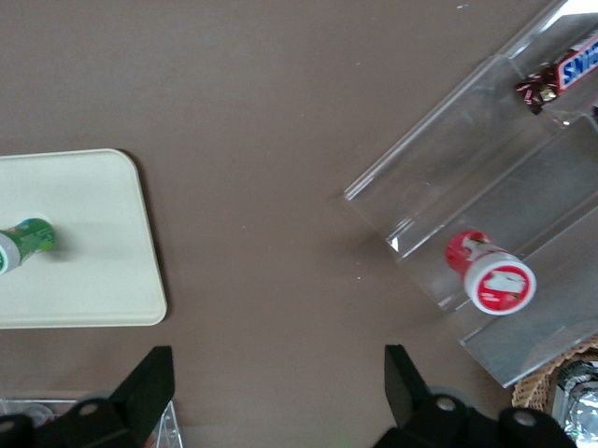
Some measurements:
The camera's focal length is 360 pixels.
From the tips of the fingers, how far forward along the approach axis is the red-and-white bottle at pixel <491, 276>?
Something like 15.5 cm.

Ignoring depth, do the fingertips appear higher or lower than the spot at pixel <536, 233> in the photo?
In the photo, the fingertips appear lower than the spot at pixel <536, 233>.

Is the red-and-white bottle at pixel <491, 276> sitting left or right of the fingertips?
Right, no doubt.

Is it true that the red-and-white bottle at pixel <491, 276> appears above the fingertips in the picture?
Yes.

